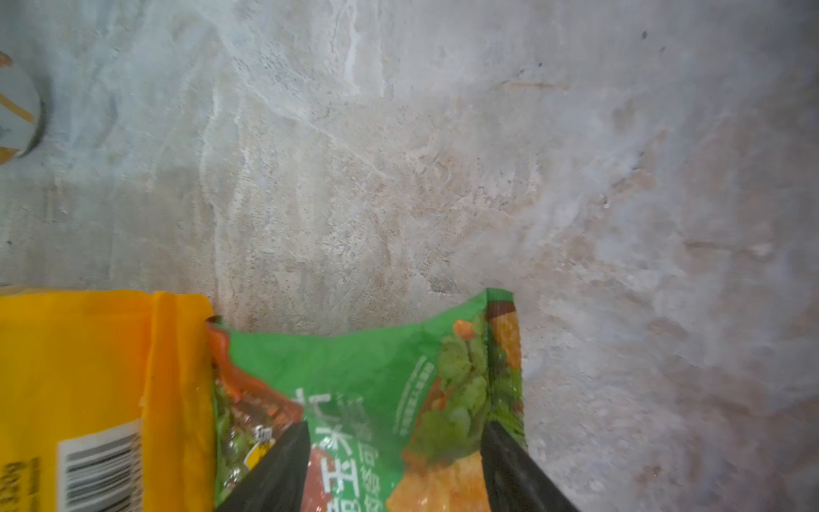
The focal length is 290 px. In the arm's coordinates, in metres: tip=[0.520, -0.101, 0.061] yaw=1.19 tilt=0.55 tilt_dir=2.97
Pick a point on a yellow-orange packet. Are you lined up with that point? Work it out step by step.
Yellow-orange packet: pixel (88, 376)
Going straight down, the gripper lands at: (396, 424)
Error right in the image ~ -0.102 m
Error up in the image ~ 0.020 m
Image right, in the arm's axes = (cos(yaw), sin(yaw)) = (cos(1.19), sin(1.19)) = (0.372, 0.928)
Image up, in the arm's axes = (-sin(yaw), cos(yaw)) = (-0.928, 0.372)
Move = error right * image right + error up * image up = -0.102 * (0.372, 0.928) + 0.020 * (-0.928, 0.372) = (-0.057, -0.087) m
New position = tip + move = (0.520, -0.101) + (-0.057, -0.087) = (0.463, -0.188) m
Length of the move = sqrt((-0.057)**2 + (-0.087)**2) = 0.104 m
Lined up (within 0.02 m)? 0.104 >= 0.02, so no
